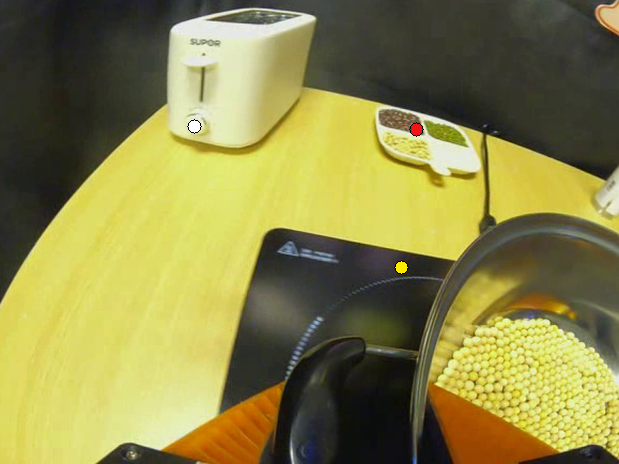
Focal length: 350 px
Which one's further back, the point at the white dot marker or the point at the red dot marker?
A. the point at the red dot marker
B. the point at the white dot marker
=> A.
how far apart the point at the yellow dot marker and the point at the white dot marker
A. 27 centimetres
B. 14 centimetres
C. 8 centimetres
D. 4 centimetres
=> A.
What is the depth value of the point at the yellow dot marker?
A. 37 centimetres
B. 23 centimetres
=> B.
